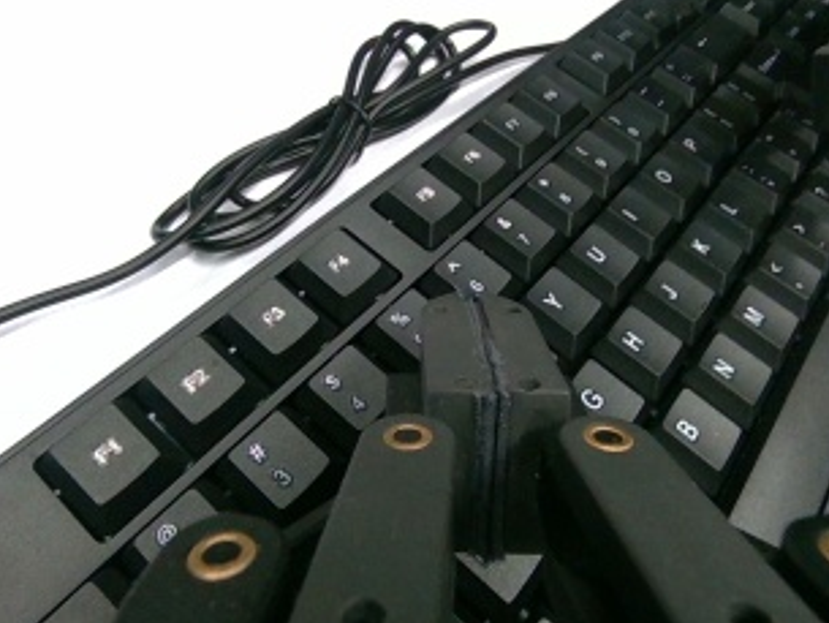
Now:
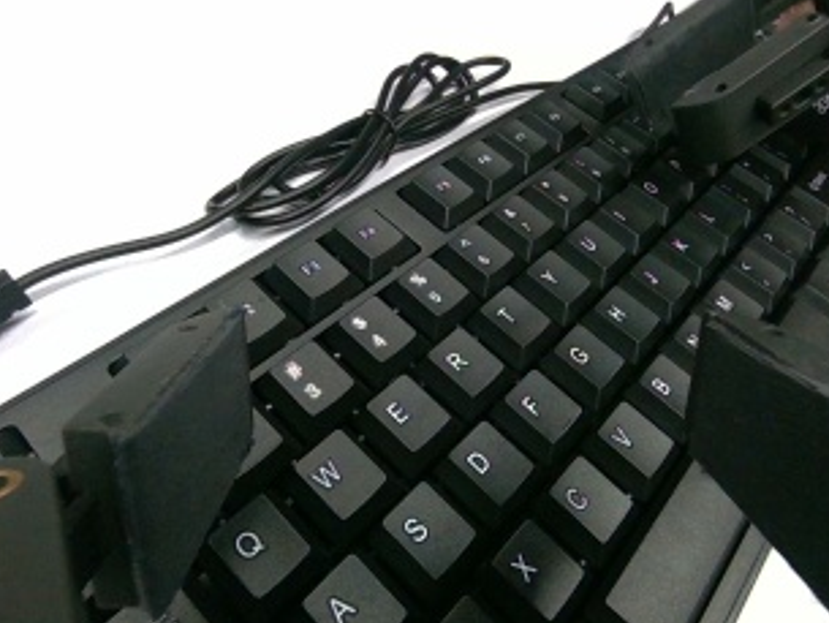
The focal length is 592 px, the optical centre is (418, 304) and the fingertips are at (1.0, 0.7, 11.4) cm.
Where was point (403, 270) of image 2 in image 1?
[382, 307]
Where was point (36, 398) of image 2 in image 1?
out of view
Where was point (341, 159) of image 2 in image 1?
[308, 159]
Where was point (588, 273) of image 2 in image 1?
[597, 292]
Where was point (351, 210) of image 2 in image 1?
[319, 234]
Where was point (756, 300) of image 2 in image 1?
[790, 309]
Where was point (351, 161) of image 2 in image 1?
[320, 162]
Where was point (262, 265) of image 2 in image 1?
[214, 315]
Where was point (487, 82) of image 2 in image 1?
[471, 54]
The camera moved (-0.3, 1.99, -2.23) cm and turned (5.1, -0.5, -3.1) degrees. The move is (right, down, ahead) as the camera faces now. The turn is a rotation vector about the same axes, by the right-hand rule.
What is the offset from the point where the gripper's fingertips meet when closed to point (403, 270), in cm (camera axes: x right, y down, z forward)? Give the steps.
In image 1: (382, 307)
Lens distortion: small
With the camera's turn undone = (382, 307) rotated by (-5.1, 0.5, 3.1) degrees = (386, 358)
Shift in y = 358 − 270 = 88 px
Pixels from centre = 358 − 304 = 54 px
Depth = (focal length × move down − pixels from centre × move ahead) / shift = (592 × 1.99 − 54 × (-2.23)) / 88 = (1178.08 − (-120.42)) / 88 = 1298.5 / 88 = 14.8 cm
Right of the camera = (x − centre x) × depth / focal length = (403 − 418) × 14.8 / 592 = -0.4 cm
Down from the camera = (y − centre y) × depth / focal length = (270 − 304) × 14.8 / 592 = -0.9 cm
From the fingertips = (right, down, depth) − fingertips = (-0.4, -0.9, 14.8) − (1.0, 0.7, 11.4) = (-1.4, -1.6, 3.4) cm
Between the fingers? no
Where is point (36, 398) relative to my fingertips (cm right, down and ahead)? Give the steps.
In image 1: out of view, so can't triangulate
Estimated depth ≈ 11.4 cm
Right of the camera = (x − centre x) × depth / focal length = (36 − 418) × 11.4 / 592 = -7.4 cm
Down from the camera = (y − centre y) × depth / focal length = (398 − 304) × 11.4 / 592 = 1.8 cm
From the fingertips = (right, down, depth) − fingertips = (-7.4, 1.8, 11.4) − (1.0, 0.7, 11.4) = (-8.4, 1.1, 0.0) cm
Between the fingers? no
